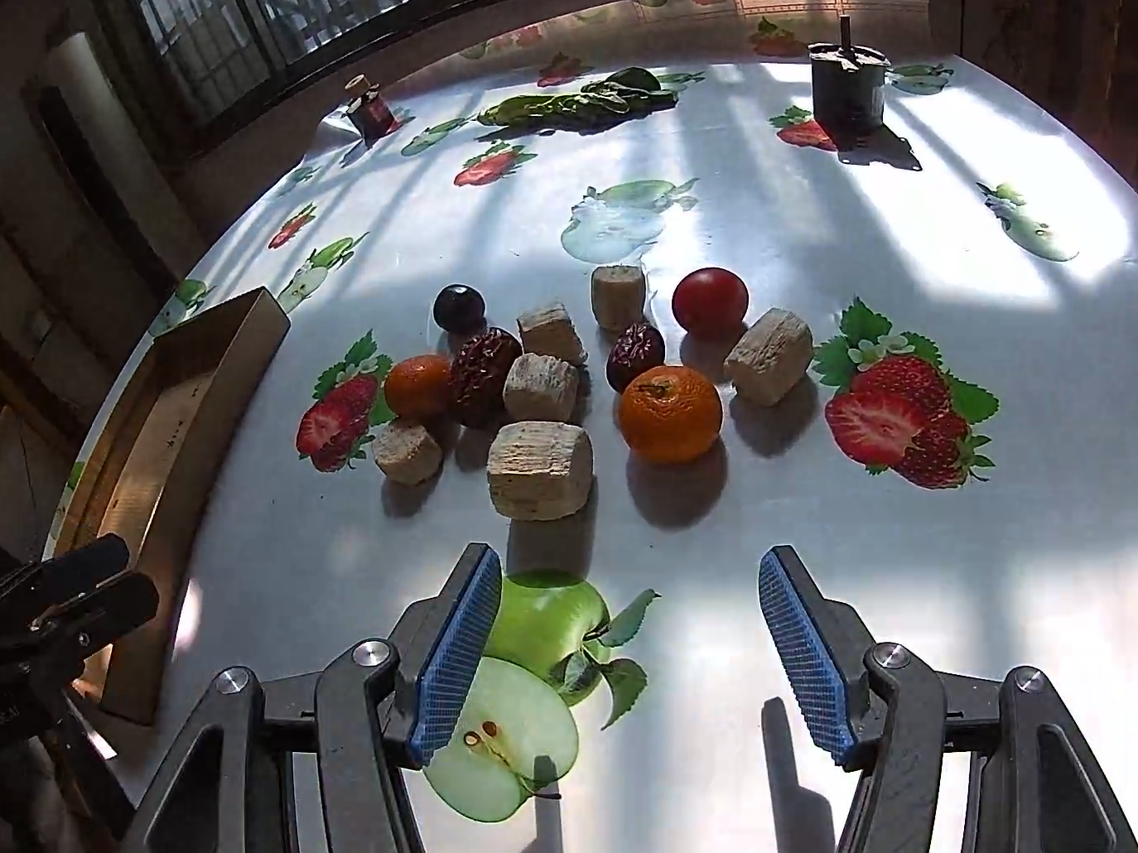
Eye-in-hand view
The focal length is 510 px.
1. If the robot picked up the dark round fruit at (458,309), would it need to carry it left or right to reach the small orange fruit at (669,413)?
Right.
2. The small orange fruit at (669,413) stays put while the dark round fruit at (458,309) is moved to it. Is that move closer to the camera or farther from the camera?
Closer.
3. Versus the dark round fruit at (458,309), is the red tomato at (711,297) further right or further left in the image?
Right.
